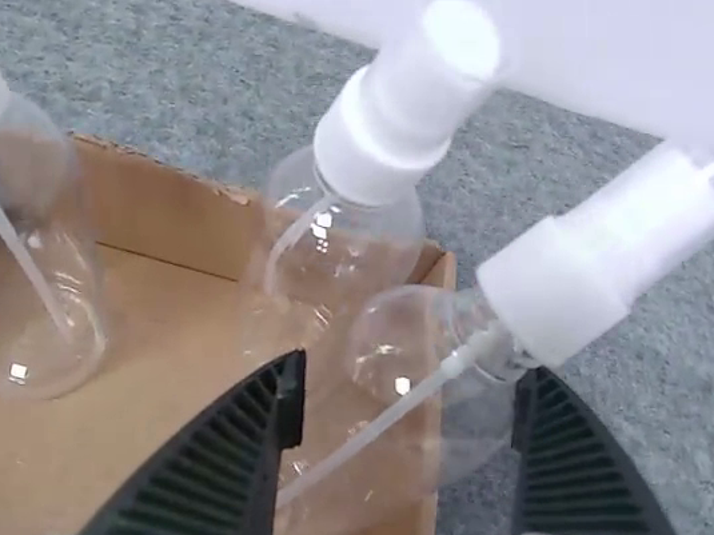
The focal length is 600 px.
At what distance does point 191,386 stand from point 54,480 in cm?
5.4

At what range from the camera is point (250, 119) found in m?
0.30

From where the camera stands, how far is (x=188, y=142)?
291 mm

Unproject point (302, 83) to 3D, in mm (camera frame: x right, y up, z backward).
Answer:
(-29, 99, -322)

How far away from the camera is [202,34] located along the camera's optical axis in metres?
0.32

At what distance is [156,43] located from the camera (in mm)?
314

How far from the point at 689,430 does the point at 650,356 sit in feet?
0.12

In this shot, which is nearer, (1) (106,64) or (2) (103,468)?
(2) (103,468)

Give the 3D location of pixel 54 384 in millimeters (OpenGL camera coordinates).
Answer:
(-109, -42, -224)

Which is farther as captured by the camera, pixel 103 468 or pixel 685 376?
pixel 685 376

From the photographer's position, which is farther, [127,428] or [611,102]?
[611,102]

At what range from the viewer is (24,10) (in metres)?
0.31

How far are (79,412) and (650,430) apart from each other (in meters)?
0.25

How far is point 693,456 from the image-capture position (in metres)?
0.28

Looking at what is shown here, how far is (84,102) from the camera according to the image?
0.941 feet

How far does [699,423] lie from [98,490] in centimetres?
26.6

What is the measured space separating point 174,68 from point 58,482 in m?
0.20

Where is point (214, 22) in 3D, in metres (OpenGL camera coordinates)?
(-0.077, 0.133, -0.327)

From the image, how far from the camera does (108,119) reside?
28.6cm

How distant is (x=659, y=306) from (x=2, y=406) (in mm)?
306

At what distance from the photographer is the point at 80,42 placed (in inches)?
12.00
